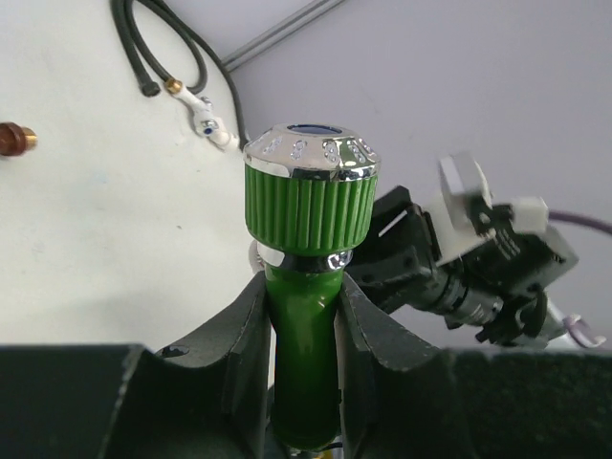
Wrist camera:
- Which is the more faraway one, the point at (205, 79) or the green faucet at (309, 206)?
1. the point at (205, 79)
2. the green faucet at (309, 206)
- 1. the point at (205, 79)
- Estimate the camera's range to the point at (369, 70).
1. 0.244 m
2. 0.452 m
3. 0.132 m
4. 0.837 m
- 4. 0.837 m
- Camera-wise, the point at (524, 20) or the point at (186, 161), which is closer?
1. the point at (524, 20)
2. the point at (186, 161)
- 2. the point at (186, 161)
